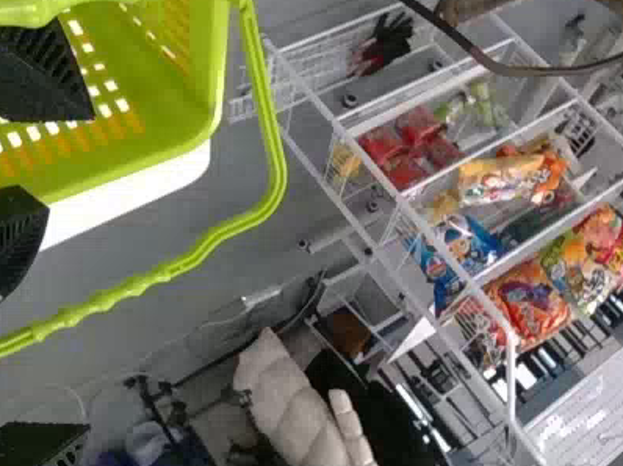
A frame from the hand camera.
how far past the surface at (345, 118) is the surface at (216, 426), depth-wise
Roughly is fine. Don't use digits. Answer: one hundred sixty-three centimetres
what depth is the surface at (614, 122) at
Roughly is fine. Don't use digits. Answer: four hundred thirty-three centimetres
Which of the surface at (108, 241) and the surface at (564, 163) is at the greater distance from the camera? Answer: the surface at (108, 241)
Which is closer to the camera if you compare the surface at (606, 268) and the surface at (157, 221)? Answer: the surface at (606, 268)
